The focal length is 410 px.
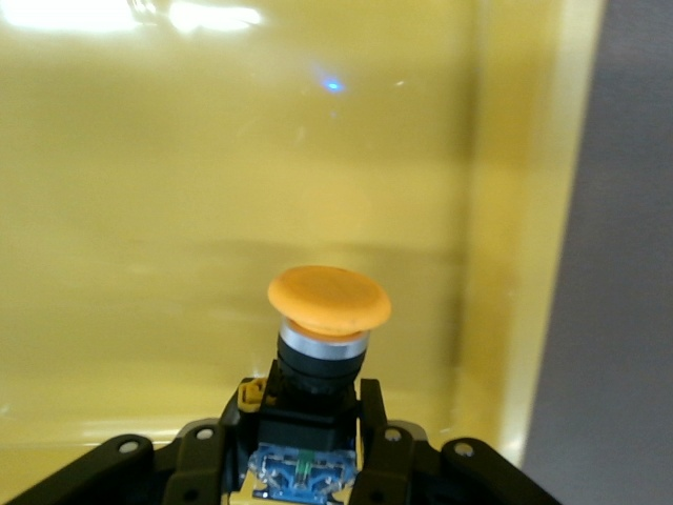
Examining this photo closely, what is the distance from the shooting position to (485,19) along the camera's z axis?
0.136 meters

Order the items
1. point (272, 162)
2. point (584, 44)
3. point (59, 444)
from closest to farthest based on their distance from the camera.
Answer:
point (584, 44), point (272, 162), point (59, 444)

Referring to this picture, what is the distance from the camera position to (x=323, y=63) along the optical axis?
0.144m

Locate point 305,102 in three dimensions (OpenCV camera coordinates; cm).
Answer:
(-1.2, -5.6, 15.0)

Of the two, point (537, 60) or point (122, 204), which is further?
point (122, 204)

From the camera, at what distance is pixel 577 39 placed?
0.119 meters

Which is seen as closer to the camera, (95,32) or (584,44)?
(584,44)

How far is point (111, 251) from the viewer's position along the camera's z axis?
17.8cm

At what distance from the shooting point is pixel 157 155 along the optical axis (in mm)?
159

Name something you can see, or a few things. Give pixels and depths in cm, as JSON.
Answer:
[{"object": "yellow button", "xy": [329, 299], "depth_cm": 12.5}]

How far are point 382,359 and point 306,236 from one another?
7.4cm

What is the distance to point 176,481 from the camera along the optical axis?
9.1 centimetres

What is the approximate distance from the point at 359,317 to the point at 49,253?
147mm

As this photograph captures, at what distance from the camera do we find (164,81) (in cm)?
14.8

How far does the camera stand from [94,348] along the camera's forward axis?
7.91 inches

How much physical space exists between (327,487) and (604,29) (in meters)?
0.183

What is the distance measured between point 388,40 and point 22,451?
0.289 meters

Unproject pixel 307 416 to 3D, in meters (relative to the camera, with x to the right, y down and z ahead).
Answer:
(-0.010, 0.052, 0.129)
